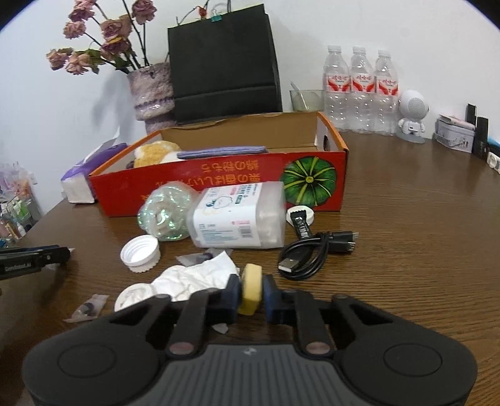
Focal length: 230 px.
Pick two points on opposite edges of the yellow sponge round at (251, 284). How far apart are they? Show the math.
Actual size ≈ 2.9 cm
Edge pixels: (248, 315), (253, 264)
Size in pixels = √((253 - 248)² + (315 - 264)²) = 51 px
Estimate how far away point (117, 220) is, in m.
0.29
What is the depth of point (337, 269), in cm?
18.0
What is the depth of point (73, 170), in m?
0.34
